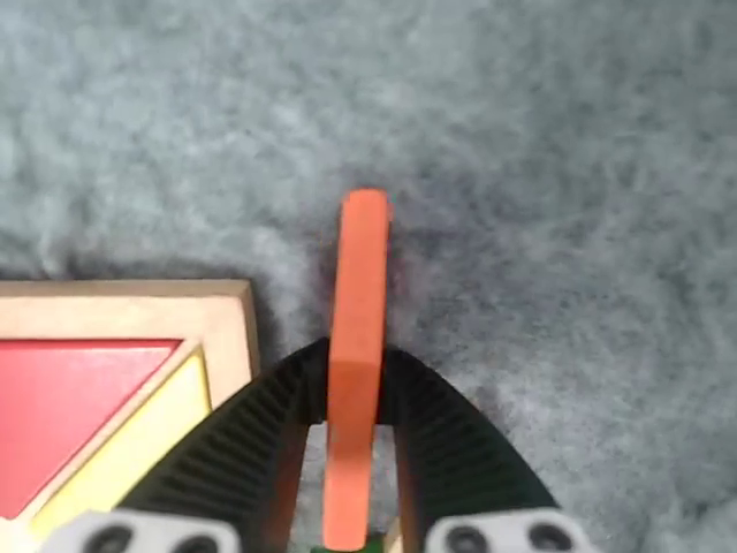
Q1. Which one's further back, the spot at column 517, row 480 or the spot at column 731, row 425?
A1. The spot at column 731, row 425 sits farther back.

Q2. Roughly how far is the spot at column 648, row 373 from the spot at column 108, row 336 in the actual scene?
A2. Just about 115 mm.

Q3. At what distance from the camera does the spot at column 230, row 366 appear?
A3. Approximately 110 mm.

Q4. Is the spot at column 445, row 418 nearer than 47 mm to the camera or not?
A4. No

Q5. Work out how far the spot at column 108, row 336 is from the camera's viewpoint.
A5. 109 mm or so.

